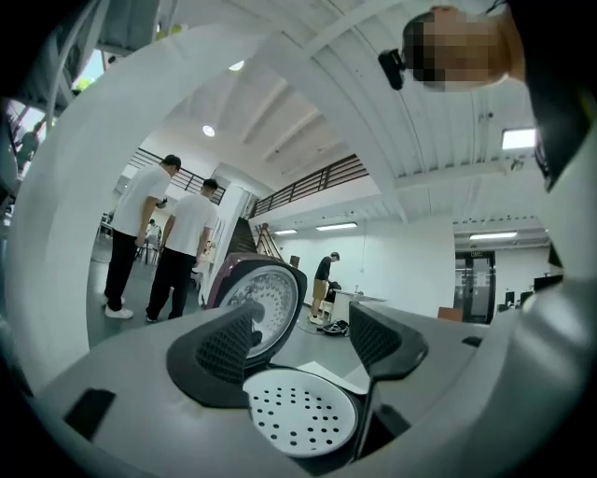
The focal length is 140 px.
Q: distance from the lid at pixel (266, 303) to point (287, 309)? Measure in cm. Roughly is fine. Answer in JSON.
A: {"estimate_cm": 8}
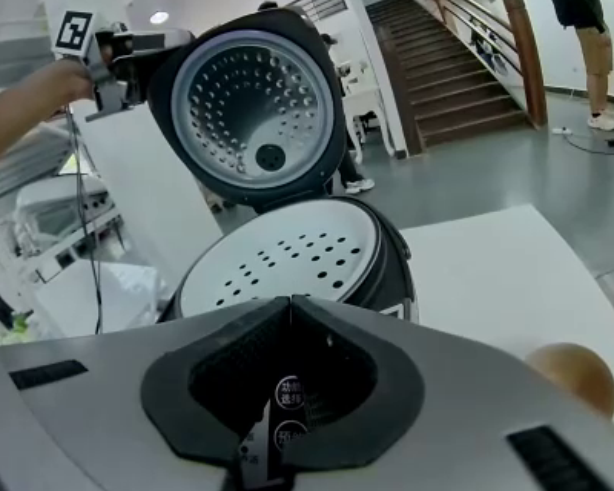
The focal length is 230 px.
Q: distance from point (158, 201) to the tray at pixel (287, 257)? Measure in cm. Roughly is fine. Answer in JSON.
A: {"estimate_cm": 66}
